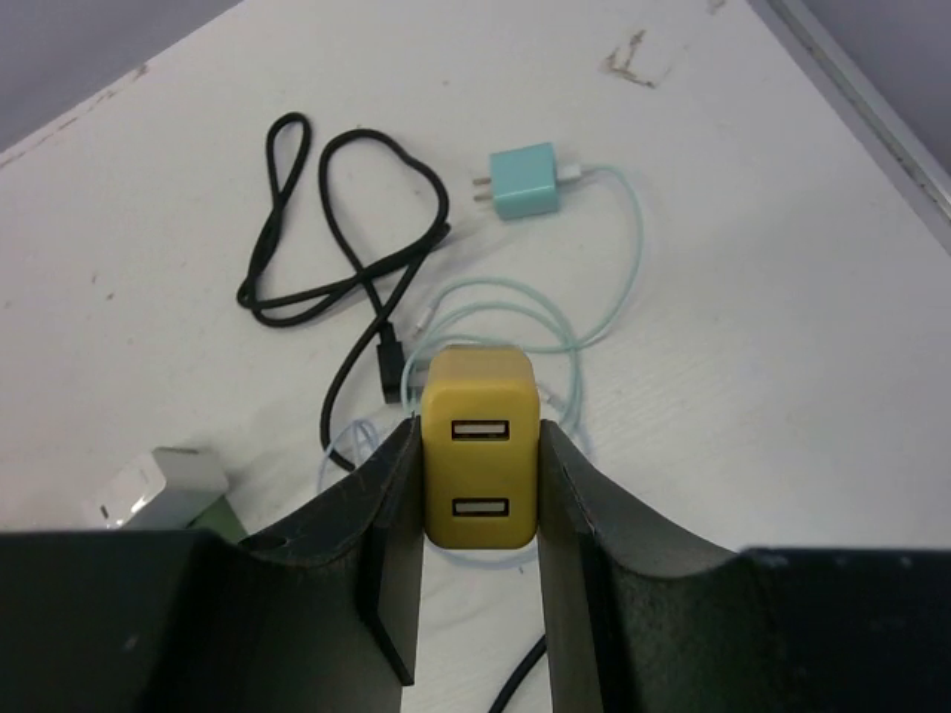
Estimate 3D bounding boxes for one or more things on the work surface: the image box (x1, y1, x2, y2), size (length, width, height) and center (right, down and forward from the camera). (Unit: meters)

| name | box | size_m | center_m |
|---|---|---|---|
| teal usb charger | [474, 143, 581, 220] | [0.065, 0.040, 0.028] | [0.036, -0.113, 0.391] |
| black cable | [236, 113, 450, 449] | [0.236, 0.158, 0.033] | [-0.098, -0.062, 0.411] |

